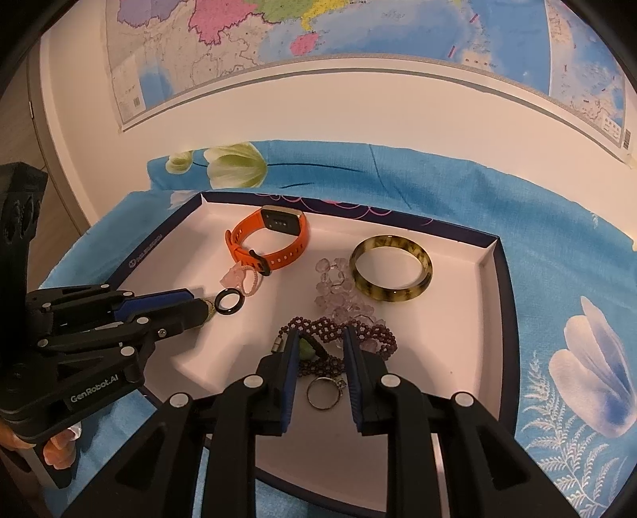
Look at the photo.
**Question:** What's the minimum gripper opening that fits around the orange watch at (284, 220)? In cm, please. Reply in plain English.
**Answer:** The width across the orange watch at (284, 220) works out to 6.6cm.

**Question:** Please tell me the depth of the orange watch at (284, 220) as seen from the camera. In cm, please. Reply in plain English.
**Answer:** From the viewpoint of this photo, the orange watch at (284, 220) is 20.2cm away.

